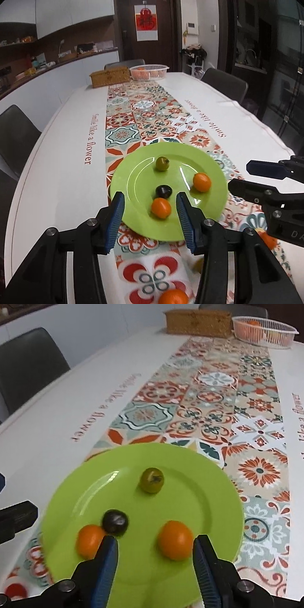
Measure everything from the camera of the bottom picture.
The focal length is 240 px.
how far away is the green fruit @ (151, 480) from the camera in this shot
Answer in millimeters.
The green fruit @ (151, 480) lies at roughly 263 millimeters from the camera.

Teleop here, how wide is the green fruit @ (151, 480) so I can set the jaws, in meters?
Width-wise, the green fruit @ (151, 480) comes in at 0.027 meters.

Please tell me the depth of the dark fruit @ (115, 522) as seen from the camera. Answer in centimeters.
The dark fruit @ (115, 522) is at a depth of 23.1 centimeters.

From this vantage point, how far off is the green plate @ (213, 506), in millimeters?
The range from the camera to the green plate @ (213, 506) is 246 millimeters.

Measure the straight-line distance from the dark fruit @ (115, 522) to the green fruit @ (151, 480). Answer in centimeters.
The dark fruit @ (115, 522) and the green fruit @ (151, 480) are 6.4 centimeters apart.

